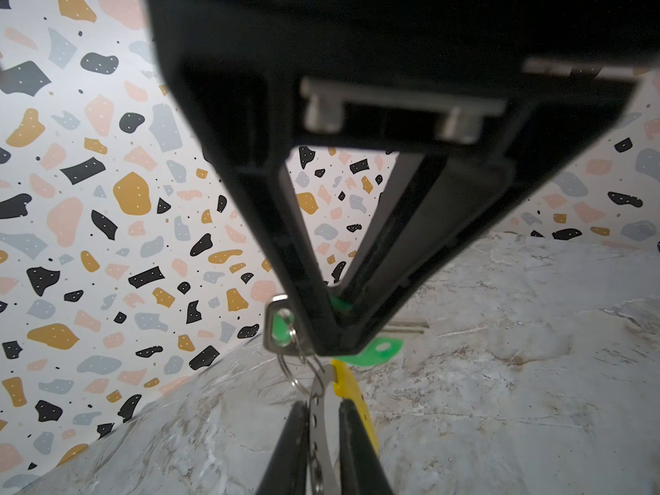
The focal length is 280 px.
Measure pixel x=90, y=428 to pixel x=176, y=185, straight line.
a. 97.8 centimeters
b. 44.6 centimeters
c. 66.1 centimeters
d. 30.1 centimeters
b. 44.6 centimeters
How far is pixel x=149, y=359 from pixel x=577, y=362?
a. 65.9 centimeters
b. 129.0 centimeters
a. 65.9 centimeters
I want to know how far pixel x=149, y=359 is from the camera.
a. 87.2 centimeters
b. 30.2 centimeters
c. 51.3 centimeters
c. 51.3 centimeters
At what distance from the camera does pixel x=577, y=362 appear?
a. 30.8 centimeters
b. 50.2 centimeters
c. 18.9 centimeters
a. 30.8 centimeters
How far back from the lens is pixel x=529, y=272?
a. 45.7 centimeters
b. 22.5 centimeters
a. 45.7 centimeters
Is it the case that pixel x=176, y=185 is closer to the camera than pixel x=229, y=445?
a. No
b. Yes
a. No
